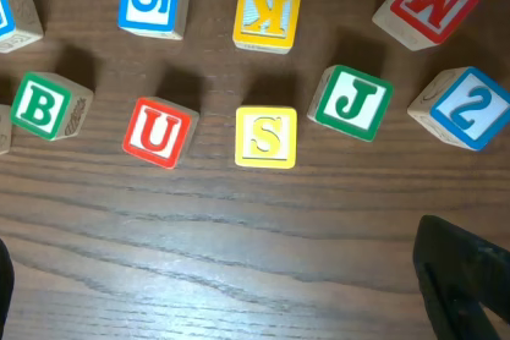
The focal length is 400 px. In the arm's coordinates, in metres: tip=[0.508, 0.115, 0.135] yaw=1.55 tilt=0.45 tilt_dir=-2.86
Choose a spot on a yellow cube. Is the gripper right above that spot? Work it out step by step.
Yellow cube: at (266, 143)
Going straight down, the gripper lands at: (235, 178)
Offset right in the picture ≈ 0.017 m
Offset up in the picture ≈ 0.022 m
Picture right, in the arm's axes = (cos(yaw), sin(yaw)) = (cos(1.55), sin(1.55)) = (0.021, 1.000)
Picture up, in the arm's axes = (-sin(yaw), cos(yaw)) = (-1.000, 0.021)
Move = offset right × picture right + offset up × picture up = 0.017 × (0.021, 1.000) + 0.022 × (-1.000, 0.021) = (-0.022, 0.017) m
New position = tip + move = (0.508, 0.115) + (-0.022, 0.017) = (0.486, 0.132) m
Length of the move = √((-0.022)² + 0.017²) = 0.028 m
Lined up (within 0.02 m)? 0.028 ≥ 0.02, so no
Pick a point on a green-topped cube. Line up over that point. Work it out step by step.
Green-topped cube: at (352, 97)
Going straight down, the gripper lands at: (235, 178)
Offset right in the picture ≈ 0.058 m
Offset up in the picture ≈ 0.045 m
Picture right, in the arm's axes = (cos(yaw), sin(yaw)) = (cos(1.55), sin(1.55)) = (0.021, 1.000)
Picture up, in the arm's axes = (-sin(yaw), cos(yaw)) = (-1.000, 0.021)
Move = offset right × picture right + offset up × picture up = 0.058 × (0.021, 1.000) + 0.045 × (-1.000, 0.021) = (-0.044, 0.059) m
New position = tip + move = (0.508, 0.115) + (-0.044, 0.059) = (0.464, 0.174) m
Length of the move = √((-0.044)² + 0.059²) = 0.074 m
Lined up before the move (within 0.02 m)? 0.074 ≥ 0.02, so no
